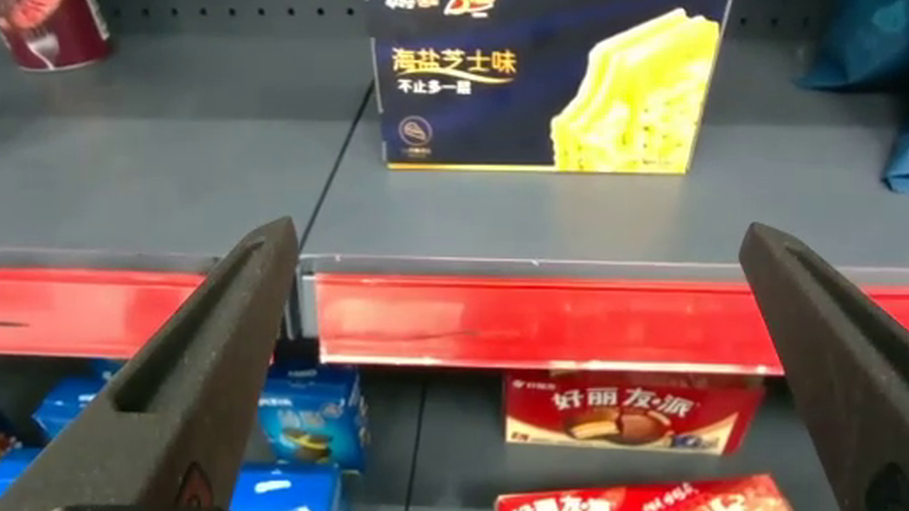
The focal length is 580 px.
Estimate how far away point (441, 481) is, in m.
0.644
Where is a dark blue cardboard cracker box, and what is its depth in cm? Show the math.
Location: (549, 38)
Edge pixels: (374, 54), (714, 59)
Size in the image = √((714 − 374)² + (59 − 54)²) = 340 px
Actual size ≈ 16.8 cm
Depth = focal length × actual size / size in the image = 580 × 16.8 / 340 = 28.7 cm
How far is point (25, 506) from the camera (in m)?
0.062
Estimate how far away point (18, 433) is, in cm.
62.8
